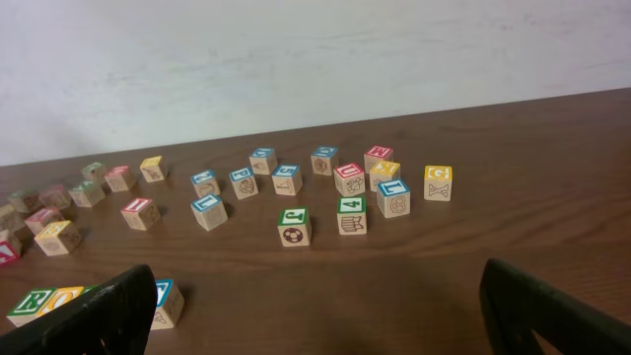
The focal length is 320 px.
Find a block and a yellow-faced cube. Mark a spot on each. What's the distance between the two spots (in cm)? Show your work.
Block: at (439, 174), depth ≈ 37.2 cm
Yellow-faced cube: at (57, 240), depth ≈ 38.7 cm
Gap across the image ≈ 46.6 cm
Depth gap = 38.7 − 37.2 = 1.5 cm
Total distance = √(gap across the image² + depth gap²) = √(46.6² + 1.5²) = 46.6 cm
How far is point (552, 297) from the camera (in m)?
0.067
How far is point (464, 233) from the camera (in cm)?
32.7
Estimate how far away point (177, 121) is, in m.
0.629
